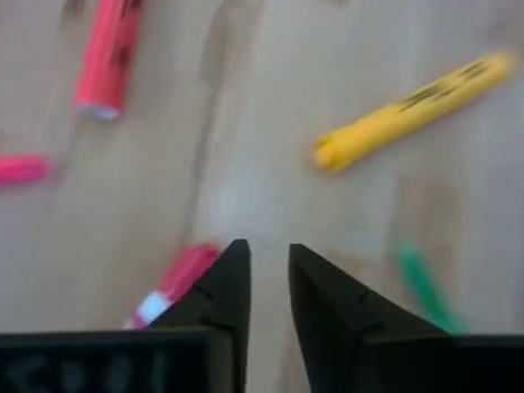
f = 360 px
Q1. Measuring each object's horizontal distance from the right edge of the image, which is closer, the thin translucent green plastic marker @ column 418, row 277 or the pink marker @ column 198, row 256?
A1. The thin translucent green plastic marker

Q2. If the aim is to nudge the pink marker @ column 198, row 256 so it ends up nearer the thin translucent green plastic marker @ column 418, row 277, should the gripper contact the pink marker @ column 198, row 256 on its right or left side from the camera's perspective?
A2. Left

